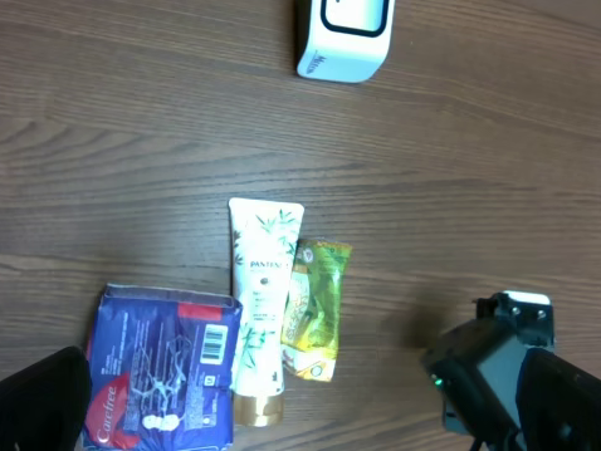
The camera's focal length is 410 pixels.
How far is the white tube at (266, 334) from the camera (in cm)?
39.0
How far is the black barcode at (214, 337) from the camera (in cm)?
35.7
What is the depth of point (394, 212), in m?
0.477
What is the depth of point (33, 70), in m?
0.373
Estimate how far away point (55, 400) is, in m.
0.083
